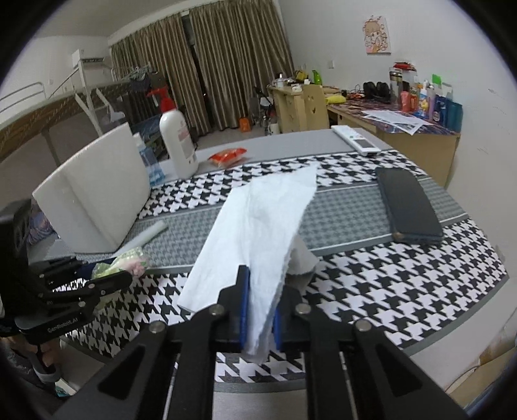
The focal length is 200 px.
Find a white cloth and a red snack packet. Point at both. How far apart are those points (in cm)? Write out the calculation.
White cloth: at (254, 232), depth ≈ 12.2 cm
Red snack packet: at (225, 158), depth ≈ 37.4 cm
Offset in the image plane ≈ 14.4 cm
Depth offset = 37.4 − 12.2 = 25.2 cm
Total distance = √(offset in the image plane² + depth offset²) = √(14.4² + 25.2²) = 29.0 cm
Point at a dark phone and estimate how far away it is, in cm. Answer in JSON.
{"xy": [413, 220], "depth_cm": 18.3}
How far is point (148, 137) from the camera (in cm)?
254.1
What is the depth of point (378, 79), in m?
0.945
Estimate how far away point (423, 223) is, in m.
0.177
